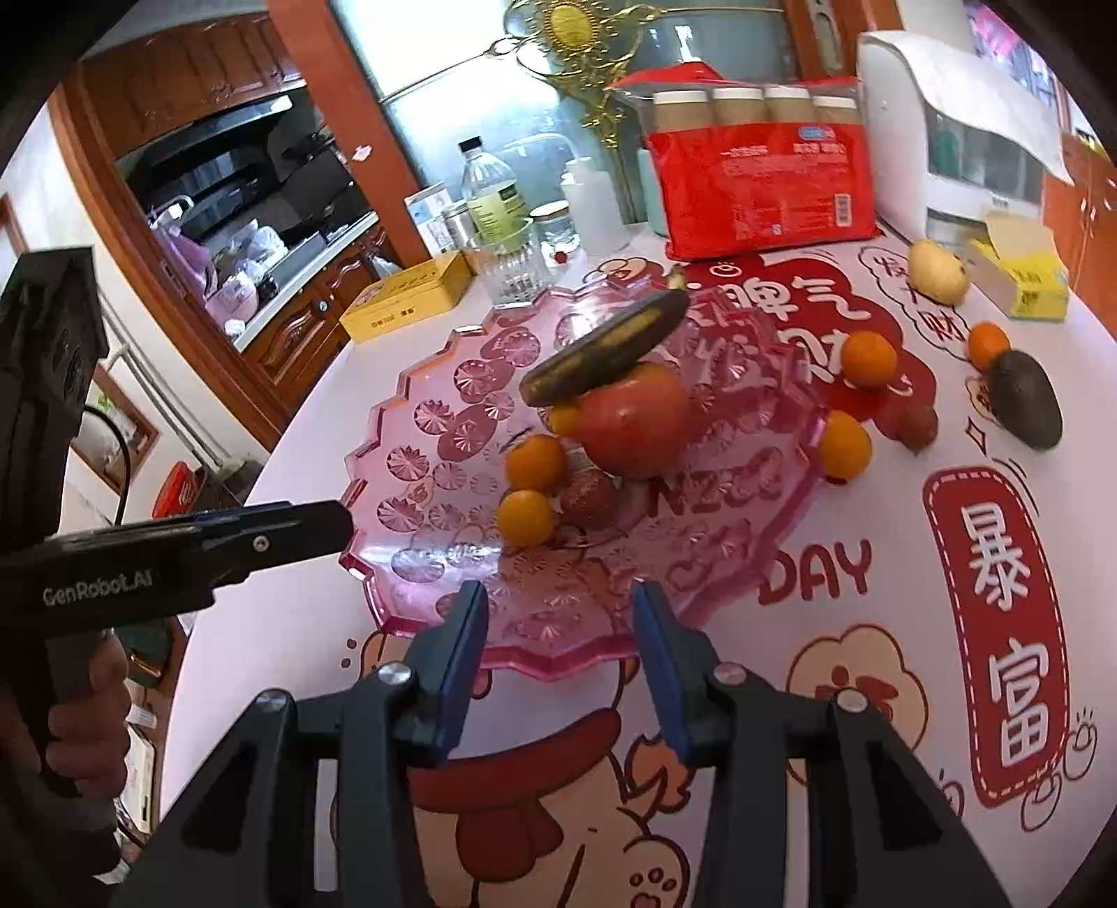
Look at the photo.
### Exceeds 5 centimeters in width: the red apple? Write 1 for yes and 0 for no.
1

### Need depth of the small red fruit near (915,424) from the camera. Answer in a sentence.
The small red fruit near (915,424) sits 19.3 centimeters from the camera.

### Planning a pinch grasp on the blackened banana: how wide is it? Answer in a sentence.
The span of the blackened banana from edge to edge is 3.1 centimeters.

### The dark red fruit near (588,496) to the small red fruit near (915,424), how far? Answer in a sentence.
As the crow flies, the dark red fruit near (588,496) to the small red fruit near (915,424) is 21.2 centimeters.

